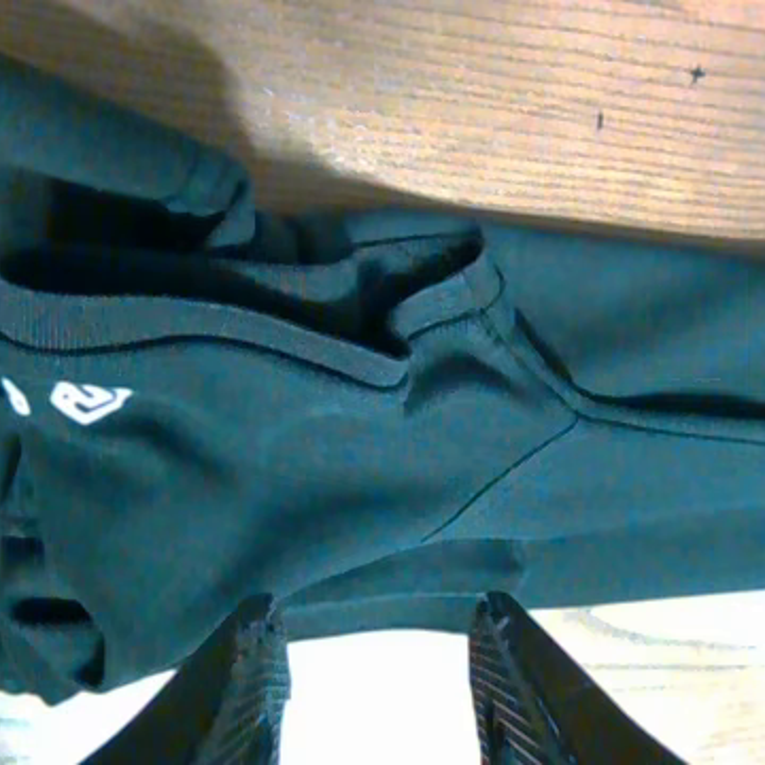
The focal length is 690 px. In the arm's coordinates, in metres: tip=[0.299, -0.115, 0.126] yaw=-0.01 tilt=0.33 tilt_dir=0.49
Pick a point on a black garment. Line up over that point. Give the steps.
Black garment: pixel (432, 411)
Where the gripper would land: (255, 364)
Error right in the picture ~ 0.053 m
Error up in the picture ~ -0.014 m
Picture right, in the arm's axes = (cos(yaw), sin(yaw)) = (cos(-0.01), sin(-0.01)) = (1.000, -0.010)
Picture up, in the arm's axes = (-sin(yaw), cos(yaw)) = (0.010, 1.000)
Move = error right * picture right + error up * picture up = 0.053 * (1.000, -0.010) + (-0.014) * (0.010, 1.000) = (0.053, -0.015) m
New position = tip + move = (0.299, -0.115) + (0.053, -0.015) = (0.352, -0.130) m
Distance to move = sqrt(0.053**2 + (-0.015)**2) = 0.055 m
Lined up before moving (within 0.02 m)? 0.055 >= 0.02, so no
